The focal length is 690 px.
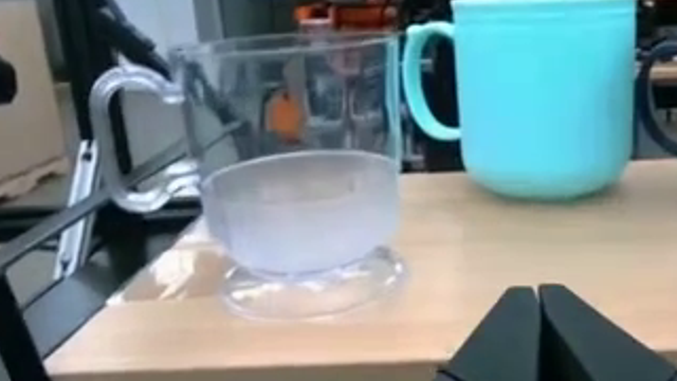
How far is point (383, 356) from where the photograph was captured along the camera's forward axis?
20.1cm

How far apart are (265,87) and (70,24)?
0.601 meters

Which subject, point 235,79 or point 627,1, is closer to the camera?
point 235,79

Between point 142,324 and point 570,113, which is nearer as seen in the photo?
point 142,324

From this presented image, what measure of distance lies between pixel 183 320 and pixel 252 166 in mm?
59

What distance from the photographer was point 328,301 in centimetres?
23.4

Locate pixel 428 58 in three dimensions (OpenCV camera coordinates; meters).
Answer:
(0.075, -0.109, 0.561)

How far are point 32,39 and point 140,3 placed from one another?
0.866 metres

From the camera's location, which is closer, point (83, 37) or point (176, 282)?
point (176, 282)

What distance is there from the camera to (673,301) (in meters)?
0.209

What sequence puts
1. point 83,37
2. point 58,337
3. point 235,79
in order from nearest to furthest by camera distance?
point 235,79
point 58,337
point 83,37

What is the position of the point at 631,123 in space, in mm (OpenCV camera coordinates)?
(143, -33, 315)

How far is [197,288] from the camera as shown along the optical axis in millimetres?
261

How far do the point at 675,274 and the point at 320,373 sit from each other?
129mm

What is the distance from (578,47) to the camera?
0.290 metres

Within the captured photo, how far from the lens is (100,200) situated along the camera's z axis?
0.255 meters

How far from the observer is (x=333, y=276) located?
236mm

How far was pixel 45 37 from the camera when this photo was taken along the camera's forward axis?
393.9cm

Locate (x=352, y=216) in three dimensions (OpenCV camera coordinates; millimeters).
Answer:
(5, 9, 230)

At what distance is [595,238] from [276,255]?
130mm

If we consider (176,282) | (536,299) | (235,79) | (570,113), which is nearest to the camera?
(536,299)

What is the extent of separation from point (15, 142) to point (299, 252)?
3925 mm

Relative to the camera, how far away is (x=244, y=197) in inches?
8.88
